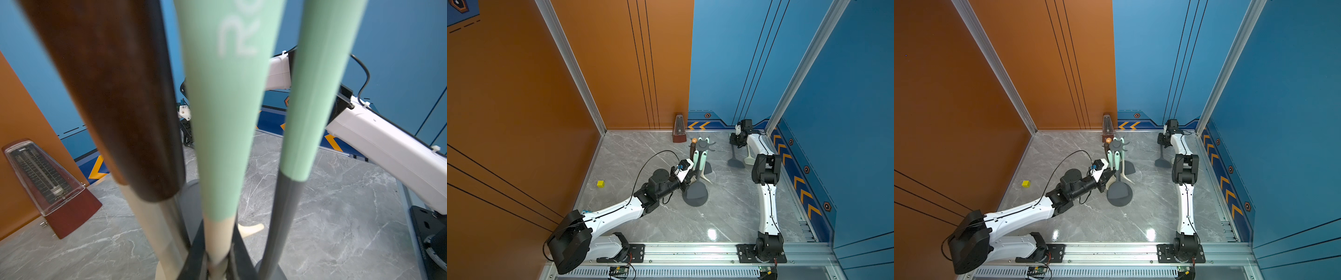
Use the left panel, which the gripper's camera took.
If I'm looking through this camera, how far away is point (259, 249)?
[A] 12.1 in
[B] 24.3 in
A
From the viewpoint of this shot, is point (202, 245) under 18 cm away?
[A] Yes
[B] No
A
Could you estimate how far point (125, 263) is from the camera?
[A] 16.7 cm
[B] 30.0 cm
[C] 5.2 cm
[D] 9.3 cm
B
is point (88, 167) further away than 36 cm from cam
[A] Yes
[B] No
A
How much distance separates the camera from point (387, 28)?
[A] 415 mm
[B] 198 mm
A
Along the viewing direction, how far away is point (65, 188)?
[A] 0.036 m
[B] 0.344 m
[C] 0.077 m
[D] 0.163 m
B
